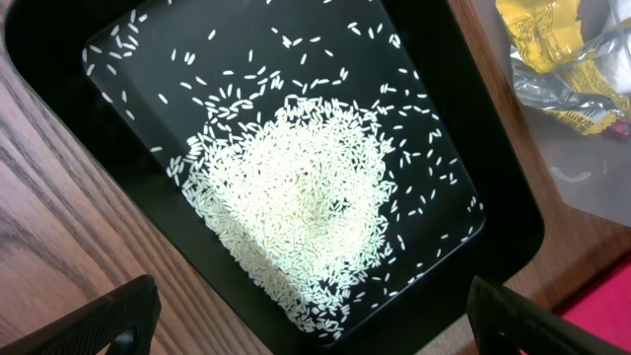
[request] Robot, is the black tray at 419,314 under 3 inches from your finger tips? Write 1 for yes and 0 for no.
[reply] 0
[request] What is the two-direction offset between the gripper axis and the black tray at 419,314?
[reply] right by 2.9 inches and down by 4.3 inches
